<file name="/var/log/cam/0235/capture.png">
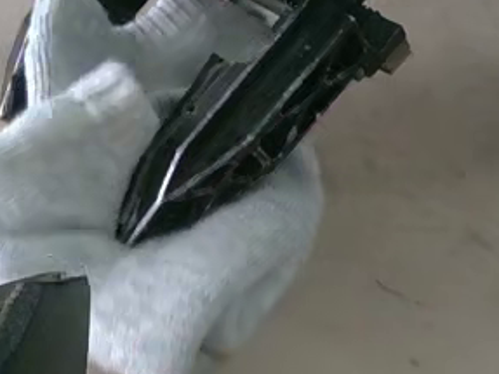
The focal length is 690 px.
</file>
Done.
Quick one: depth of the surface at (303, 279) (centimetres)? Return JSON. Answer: {"estimate_cm": 18.0}
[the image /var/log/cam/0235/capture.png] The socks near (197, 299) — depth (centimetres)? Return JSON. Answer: {"estimate_cm": 15.1}
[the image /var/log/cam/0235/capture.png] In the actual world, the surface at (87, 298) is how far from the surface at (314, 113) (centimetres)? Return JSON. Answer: {"estimate_cm": 8.6}
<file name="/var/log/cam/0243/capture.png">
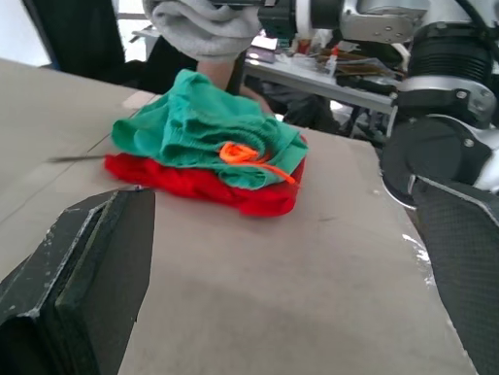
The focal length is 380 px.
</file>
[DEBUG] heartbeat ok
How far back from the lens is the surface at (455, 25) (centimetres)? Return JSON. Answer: {"estimate_cm": 24.4}
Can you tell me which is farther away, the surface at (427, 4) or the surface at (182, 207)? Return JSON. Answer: {"estimate": "surface at (182, 207)"}
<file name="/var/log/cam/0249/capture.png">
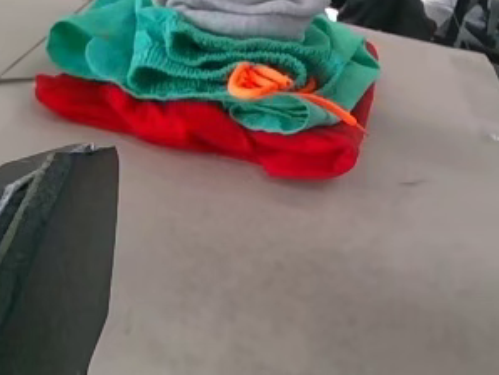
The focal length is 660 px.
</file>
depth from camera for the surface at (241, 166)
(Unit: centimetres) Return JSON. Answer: {"estimate_cm": 37.8}
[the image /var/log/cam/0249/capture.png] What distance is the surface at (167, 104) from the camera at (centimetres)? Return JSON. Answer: {"estimate_cm": 37.0}
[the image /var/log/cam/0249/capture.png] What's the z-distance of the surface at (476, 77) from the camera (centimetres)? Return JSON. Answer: {"estimate_cm": 57.2}
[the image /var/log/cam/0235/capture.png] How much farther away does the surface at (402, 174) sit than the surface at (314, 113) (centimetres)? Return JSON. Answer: {"estimate_cm": 3.9}
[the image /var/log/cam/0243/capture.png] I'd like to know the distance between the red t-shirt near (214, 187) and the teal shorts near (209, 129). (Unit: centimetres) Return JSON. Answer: {"estimate_cm": 5.5}
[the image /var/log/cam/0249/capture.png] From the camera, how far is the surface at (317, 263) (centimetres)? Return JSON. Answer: {"estimate_cm": 31.2}
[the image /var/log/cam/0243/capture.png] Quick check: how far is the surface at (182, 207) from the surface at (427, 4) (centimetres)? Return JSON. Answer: {"estimate_cm": 24.8}
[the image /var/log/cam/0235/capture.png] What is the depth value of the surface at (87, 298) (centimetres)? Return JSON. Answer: {"estimate_cm": 9.9}
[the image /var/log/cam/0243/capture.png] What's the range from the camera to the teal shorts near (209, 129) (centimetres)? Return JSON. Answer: {"estimate_cm": 36.3}
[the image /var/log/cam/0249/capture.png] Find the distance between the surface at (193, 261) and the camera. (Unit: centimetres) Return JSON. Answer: {"estimate_cm": 29.6}
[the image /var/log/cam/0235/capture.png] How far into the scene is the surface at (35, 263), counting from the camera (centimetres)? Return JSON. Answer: {"estimate_cm": 15.4}
